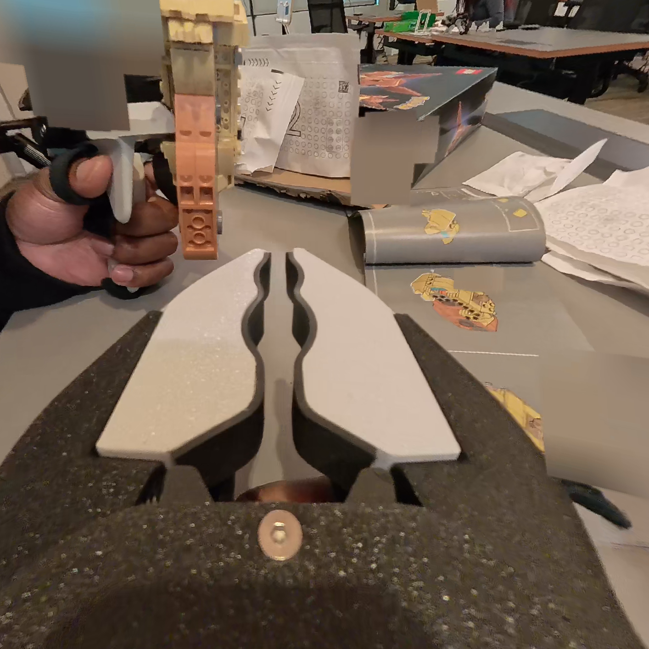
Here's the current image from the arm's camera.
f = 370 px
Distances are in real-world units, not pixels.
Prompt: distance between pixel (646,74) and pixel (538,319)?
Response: around 5.419 m

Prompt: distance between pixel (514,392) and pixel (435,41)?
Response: around 3.350 m

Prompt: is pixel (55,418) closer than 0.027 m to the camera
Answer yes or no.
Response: no

